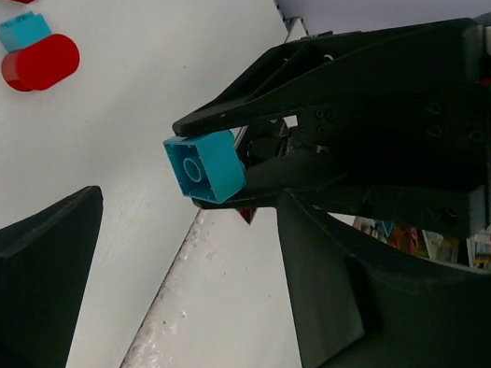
Input: Quick sanity check: is the red half-round seen at [43, 63] closer than 31 cm to the end effector tips? Yes or no?
Output: yes
